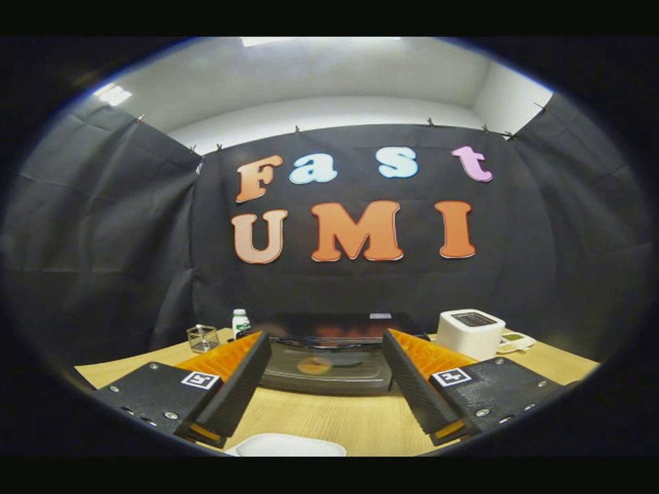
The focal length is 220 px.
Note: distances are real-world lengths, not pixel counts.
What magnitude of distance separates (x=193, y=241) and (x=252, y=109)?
1636mm

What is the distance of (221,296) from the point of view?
1.015 m

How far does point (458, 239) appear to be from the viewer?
2.573ft

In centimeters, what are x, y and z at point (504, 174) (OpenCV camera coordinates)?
(81.1, -39.6, 75.1)

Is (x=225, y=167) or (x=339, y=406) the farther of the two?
(x=225, y=167)

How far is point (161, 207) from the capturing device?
0.885 m

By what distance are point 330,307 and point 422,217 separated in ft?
1.820

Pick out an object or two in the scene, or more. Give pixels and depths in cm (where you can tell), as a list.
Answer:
- black toaster oven (331,350)
- white boxy appliance (470,333)
- white plate (289,446)
- small wire basket (202,338)
- wooden table (321,415): 26.8 cm
- white bottle (240,322): 60.6 cm

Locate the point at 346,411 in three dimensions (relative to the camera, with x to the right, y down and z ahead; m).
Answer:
(0.030, 0.312, 0.276)

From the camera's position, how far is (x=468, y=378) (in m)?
0.064

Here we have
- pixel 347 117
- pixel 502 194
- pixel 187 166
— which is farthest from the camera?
pixel 347 117

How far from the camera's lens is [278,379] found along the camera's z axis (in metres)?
0.338

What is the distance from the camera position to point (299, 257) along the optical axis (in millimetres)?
930

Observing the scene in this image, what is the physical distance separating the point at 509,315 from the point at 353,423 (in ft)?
2.854

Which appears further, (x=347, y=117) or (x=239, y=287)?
(x=347, y=117)

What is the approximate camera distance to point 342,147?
93.1 cm

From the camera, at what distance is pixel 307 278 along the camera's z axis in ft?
3.004

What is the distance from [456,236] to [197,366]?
912mm
